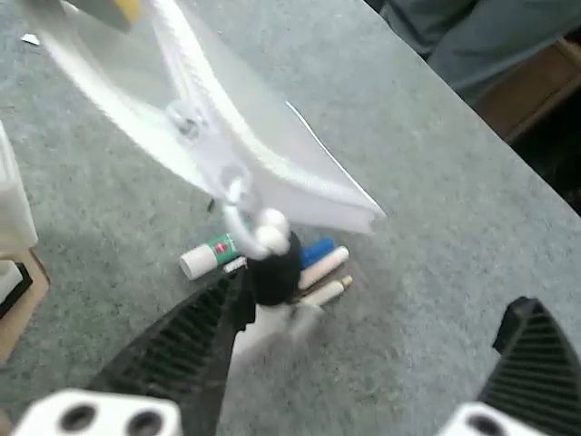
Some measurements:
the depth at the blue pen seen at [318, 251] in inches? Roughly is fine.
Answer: 13 inches
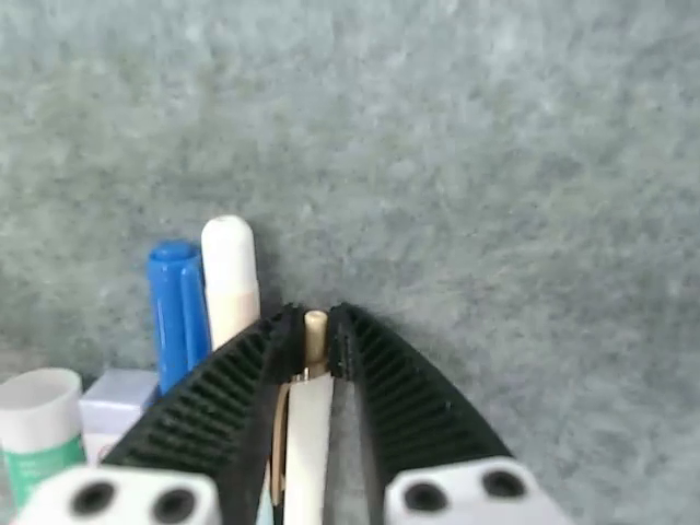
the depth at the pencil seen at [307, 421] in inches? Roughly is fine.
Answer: 5 inches
